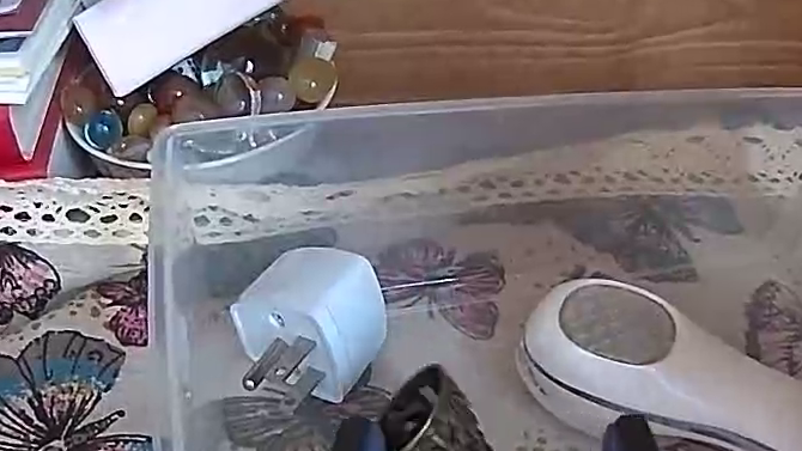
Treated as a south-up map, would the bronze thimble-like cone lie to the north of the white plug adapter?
Yes.
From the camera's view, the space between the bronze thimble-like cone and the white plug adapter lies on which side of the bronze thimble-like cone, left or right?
Left.
